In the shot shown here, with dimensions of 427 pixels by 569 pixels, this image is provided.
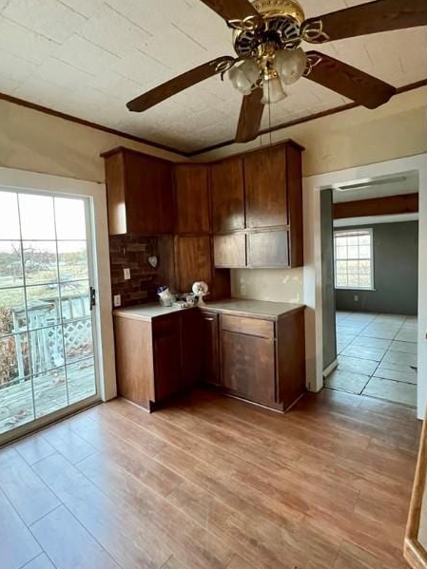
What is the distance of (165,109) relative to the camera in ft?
8.57

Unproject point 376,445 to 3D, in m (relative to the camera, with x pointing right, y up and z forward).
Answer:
(1.21, -1.19, 2.34)

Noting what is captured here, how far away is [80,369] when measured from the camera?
9.91 feet

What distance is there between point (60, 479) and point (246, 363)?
1681mm

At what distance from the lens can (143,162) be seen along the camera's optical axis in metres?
3.03

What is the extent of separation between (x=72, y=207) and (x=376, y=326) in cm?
566

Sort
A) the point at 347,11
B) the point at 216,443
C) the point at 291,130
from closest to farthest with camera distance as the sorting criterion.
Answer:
1. the point at 347,11
2. the point at 216,443
3. the point at 291,130

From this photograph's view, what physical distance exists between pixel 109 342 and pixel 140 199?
1.47m

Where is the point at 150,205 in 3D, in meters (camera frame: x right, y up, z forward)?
(-0.64, 0.82, 3.13)

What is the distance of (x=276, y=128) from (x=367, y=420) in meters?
2.88

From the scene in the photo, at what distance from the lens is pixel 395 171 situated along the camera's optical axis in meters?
2.49

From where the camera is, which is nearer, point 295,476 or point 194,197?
point 295,476

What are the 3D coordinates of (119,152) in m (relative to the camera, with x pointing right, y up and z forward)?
(-0.89, 1.26, 2.85)

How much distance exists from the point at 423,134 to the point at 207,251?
2.20m

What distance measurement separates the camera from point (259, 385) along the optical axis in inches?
115

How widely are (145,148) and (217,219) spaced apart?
3.76 feet

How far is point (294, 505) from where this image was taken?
1848 mm

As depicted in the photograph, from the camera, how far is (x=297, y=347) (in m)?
3.05

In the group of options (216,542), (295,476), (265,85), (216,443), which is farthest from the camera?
(216,443)

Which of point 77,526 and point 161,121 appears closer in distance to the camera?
point 77,526

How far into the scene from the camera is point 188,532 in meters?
1.71

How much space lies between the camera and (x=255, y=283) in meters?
3.52

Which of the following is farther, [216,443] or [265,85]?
[216,443]
